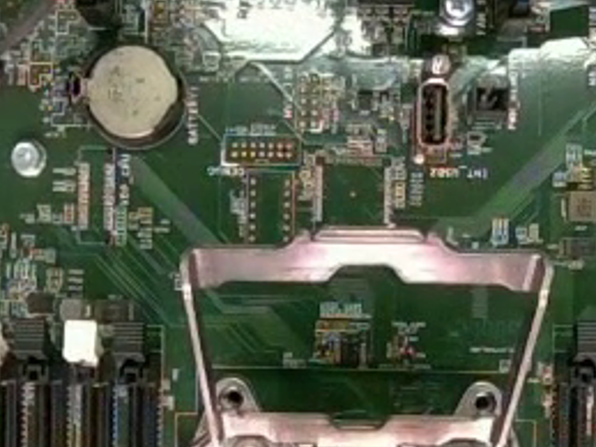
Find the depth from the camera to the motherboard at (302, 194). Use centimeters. about 21.0 cm
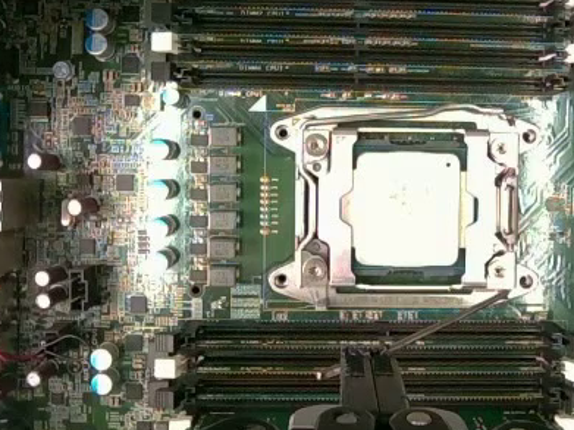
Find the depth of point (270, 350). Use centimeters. about 22.8 cm
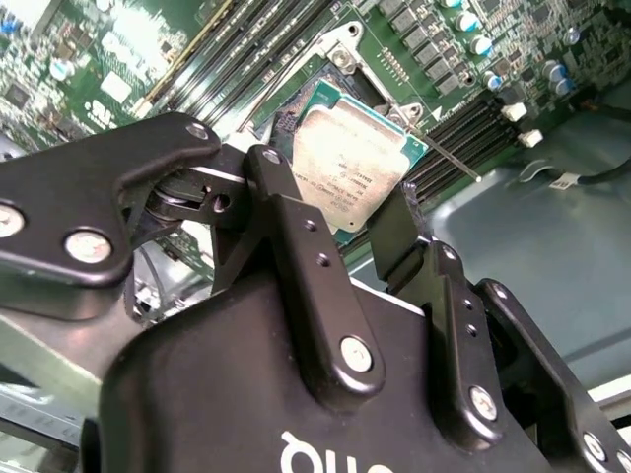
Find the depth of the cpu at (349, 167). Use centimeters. about 14.7 cm
